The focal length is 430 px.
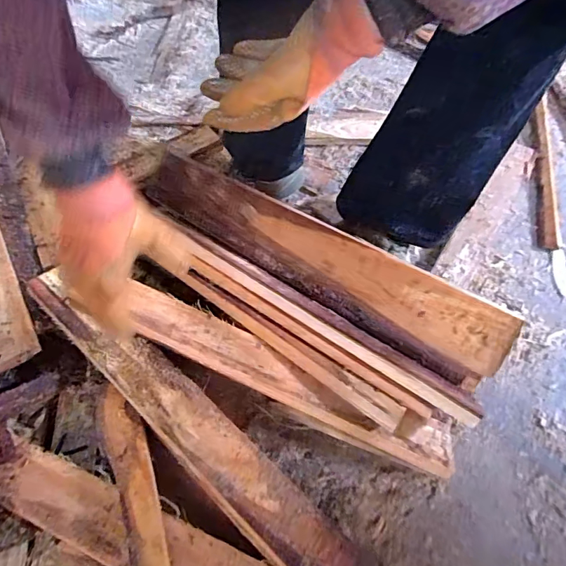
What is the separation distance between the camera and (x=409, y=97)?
50.1 cm

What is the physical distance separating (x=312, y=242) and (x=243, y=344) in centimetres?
15.4

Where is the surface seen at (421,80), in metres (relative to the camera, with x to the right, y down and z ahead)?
(0.145, -0.220, 0.483)

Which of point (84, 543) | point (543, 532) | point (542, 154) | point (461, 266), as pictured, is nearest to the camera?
point (84, 543)

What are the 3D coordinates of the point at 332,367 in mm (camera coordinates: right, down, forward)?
(55, 101, 544)

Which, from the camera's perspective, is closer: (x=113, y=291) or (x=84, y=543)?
(x=113, y=291)

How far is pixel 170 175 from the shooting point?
1.884 feet

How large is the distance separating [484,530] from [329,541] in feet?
0.71

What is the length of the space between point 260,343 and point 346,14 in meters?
0.37

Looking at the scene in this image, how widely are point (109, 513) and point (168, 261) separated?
30.9 cm

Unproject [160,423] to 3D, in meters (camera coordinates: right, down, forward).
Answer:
(-0.134, 0.151, 0.461)

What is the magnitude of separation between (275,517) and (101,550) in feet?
0.58

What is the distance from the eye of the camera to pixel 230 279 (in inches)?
23.36

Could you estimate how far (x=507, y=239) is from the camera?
79.3 cm

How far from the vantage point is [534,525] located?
1.878 feet

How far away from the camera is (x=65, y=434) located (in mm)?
508

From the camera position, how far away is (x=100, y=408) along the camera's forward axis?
0.48 metres

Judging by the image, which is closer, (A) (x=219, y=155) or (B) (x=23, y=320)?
(B) (x=23, y=320)

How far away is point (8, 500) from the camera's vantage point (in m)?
0.43

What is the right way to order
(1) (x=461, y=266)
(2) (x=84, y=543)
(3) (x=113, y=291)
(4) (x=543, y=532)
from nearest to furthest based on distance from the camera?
(3) (x=113, y=291)
(2) (x=84, y=543)
(4) (x=543, y=532)
(1) (x=461, y=266)

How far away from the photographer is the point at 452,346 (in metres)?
0.45

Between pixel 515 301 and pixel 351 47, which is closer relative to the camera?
pixel 351 47

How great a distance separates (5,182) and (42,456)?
1.431 ft
